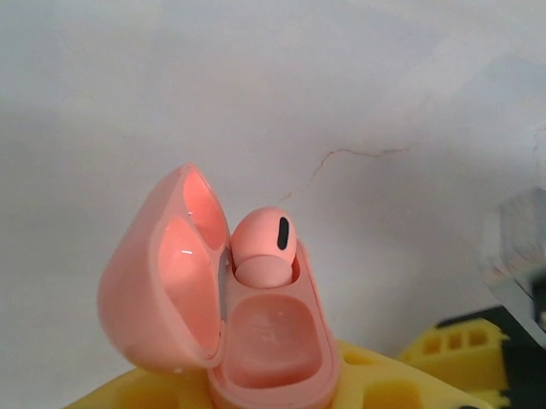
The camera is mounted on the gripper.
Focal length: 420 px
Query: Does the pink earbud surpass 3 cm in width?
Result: No.
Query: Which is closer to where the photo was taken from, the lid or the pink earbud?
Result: lid
